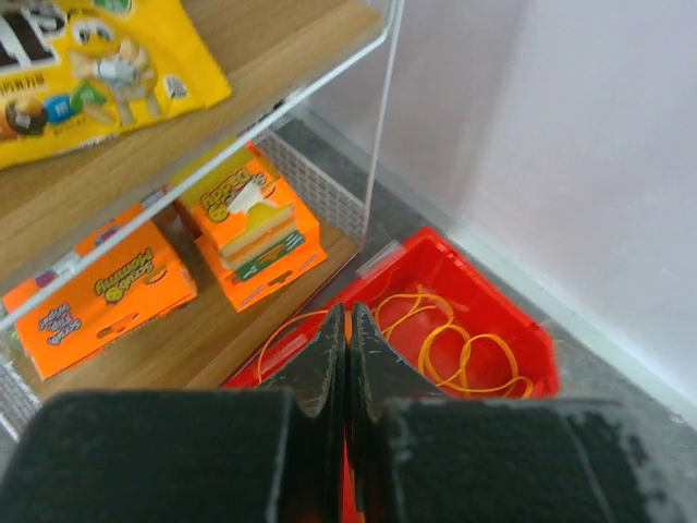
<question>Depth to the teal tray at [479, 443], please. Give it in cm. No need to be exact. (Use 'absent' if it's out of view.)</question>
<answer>absent</answer>
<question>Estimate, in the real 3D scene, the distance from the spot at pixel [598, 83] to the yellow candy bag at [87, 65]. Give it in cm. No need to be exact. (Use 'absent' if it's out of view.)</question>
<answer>They're about 30 cm apart.</answer>
